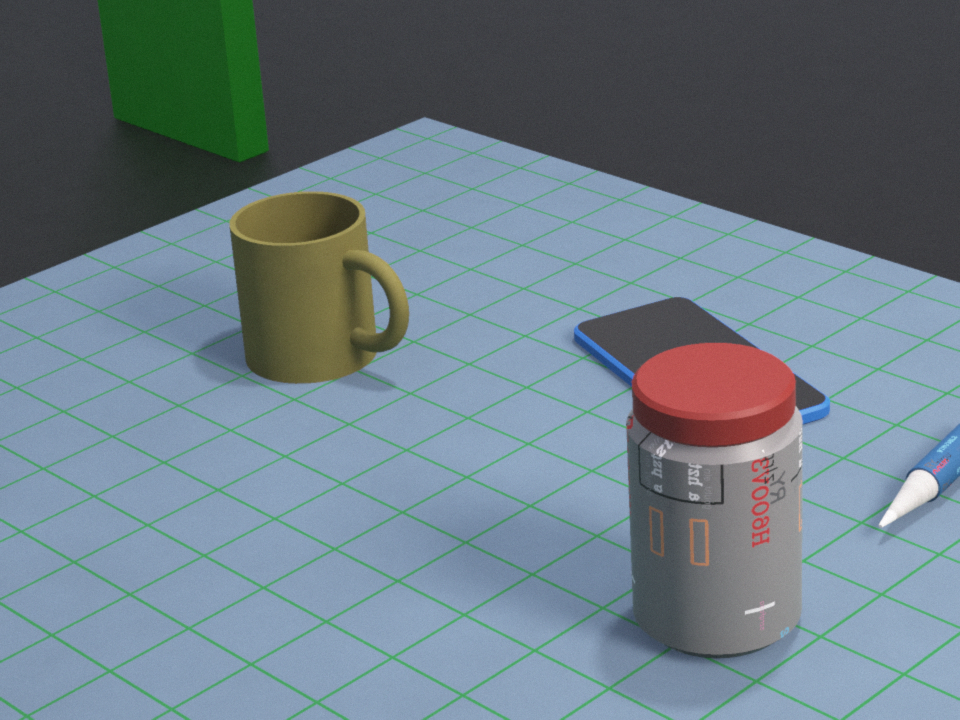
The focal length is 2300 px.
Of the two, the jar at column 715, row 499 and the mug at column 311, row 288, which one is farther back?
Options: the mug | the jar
the mug

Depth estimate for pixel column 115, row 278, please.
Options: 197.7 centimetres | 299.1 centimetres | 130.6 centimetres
130.6 centimetres

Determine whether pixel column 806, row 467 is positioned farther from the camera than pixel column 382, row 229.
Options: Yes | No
No

